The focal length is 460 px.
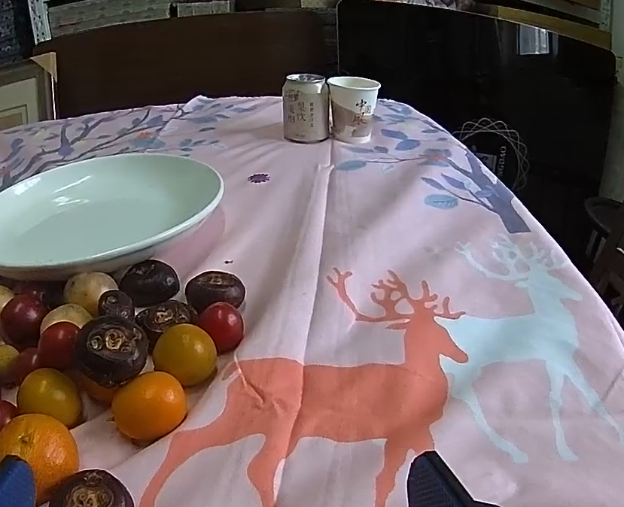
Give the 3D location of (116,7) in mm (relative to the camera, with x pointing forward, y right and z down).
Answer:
(1213, -556, -795)

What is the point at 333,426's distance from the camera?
0.794ft

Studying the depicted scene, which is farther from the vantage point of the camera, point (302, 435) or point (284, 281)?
point (284, 281)

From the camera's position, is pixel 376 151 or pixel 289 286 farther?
pixel 376 151

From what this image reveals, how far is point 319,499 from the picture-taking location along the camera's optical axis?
200 mm

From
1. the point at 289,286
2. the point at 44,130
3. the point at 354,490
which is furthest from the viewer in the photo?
the point at 44,130

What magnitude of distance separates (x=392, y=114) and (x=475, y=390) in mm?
572

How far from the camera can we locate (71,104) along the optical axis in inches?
49.57

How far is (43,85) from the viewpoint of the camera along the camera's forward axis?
1192 mm

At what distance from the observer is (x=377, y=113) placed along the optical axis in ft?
2.456

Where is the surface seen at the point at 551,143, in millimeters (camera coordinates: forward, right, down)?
(1363, 799, -384)

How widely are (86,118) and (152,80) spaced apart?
1.908 feet

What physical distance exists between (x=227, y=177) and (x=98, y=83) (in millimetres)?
1008

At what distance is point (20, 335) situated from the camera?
0.859ft

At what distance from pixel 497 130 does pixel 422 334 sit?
48.90 inches

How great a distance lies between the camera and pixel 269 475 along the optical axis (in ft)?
0.691

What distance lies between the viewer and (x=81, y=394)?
9.50 inches

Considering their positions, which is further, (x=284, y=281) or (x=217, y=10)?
(x=217, y=10)

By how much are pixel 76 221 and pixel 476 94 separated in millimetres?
1237

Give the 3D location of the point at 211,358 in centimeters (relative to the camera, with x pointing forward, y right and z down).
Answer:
(26.0, -5.8, 6.1)

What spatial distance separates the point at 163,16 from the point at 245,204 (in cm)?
111.1

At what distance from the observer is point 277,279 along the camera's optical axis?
355 mm

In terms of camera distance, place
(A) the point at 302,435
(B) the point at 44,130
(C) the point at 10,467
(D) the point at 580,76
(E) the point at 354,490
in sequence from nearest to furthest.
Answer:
(C) the point at 10,467 < (E) the point at 354,490 < (A) the point at 302,435 < (B) the point at 44,130 < (D) the point at 580,76
